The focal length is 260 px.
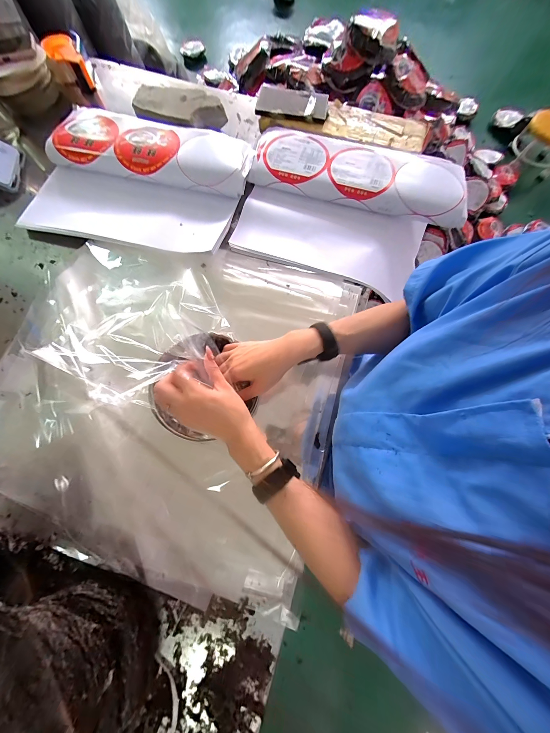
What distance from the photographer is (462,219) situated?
58.2 cm

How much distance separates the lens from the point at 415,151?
623 millimetres

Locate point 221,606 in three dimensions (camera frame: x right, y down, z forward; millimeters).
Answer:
(-82, 368, 395)

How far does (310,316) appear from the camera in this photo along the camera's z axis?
1.739ft

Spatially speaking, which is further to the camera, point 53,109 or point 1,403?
point 53,109

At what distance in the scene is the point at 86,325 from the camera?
1.610ft

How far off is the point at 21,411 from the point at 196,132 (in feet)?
2.291

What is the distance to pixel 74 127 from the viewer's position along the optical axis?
60.1 centimetres

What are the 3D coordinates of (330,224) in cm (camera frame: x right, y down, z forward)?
(12.7, -32.5, 59.1)

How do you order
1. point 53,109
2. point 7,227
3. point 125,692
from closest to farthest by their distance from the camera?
point 125,692
point 7,227
point 53,109

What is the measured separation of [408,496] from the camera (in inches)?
9.05

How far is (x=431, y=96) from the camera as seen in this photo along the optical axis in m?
0.862

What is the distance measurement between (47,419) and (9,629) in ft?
0.928

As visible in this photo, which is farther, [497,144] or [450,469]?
[497,144]

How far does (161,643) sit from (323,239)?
787mm

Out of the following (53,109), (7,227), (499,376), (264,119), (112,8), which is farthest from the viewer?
(112,8)

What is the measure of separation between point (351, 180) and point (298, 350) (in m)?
0.477

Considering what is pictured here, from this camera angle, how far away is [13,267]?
55.7cm

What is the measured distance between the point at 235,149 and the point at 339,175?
25.6 centimetres

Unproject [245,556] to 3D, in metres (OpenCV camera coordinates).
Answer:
(-0.047, 0.301, 0.407)

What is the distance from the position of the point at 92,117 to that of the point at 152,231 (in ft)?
1.105

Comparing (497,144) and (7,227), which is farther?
(497,144)

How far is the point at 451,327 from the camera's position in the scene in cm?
25.4
